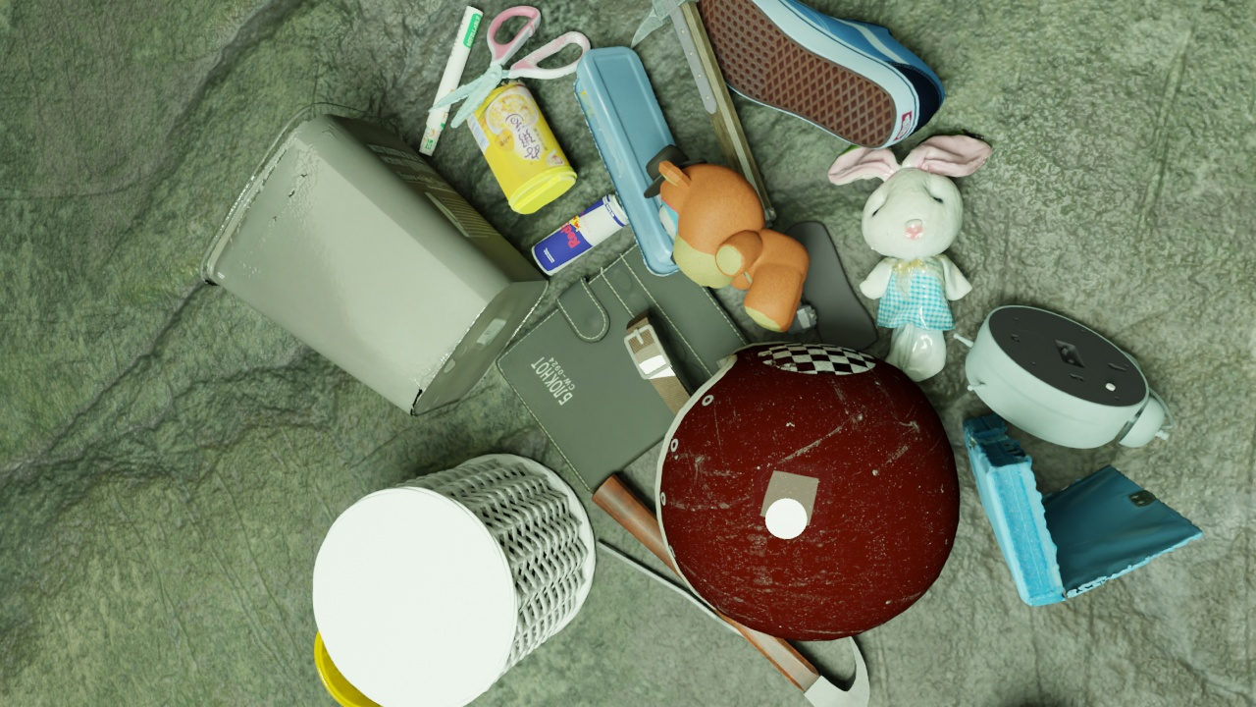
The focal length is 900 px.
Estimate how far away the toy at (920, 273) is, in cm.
71.6
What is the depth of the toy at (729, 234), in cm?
71.9
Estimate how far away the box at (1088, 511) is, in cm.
63.0
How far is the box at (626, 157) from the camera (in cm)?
80.7
